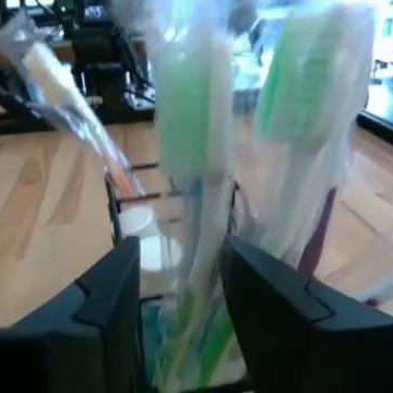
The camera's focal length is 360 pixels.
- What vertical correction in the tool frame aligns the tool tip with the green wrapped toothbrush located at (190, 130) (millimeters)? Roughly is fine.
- 39 mm up
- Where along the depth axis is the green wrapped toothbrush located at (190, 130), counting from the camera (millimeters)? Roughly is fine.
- 87 mm
